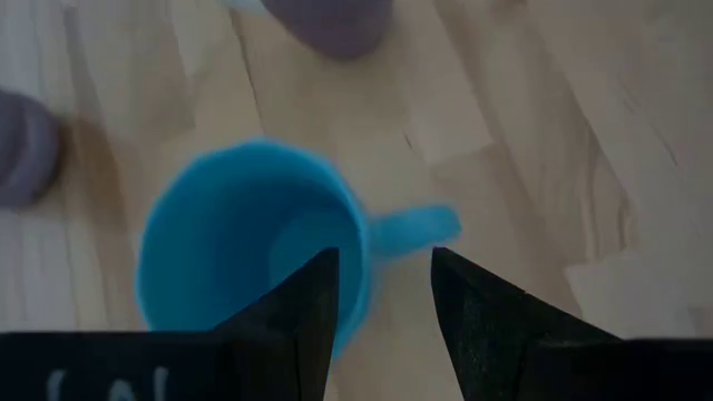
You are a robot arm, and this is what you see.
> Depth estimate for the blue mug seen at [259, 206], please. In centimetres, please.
18.5
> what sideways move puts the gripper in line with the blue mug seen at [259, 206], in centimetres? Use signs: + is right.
-6.2
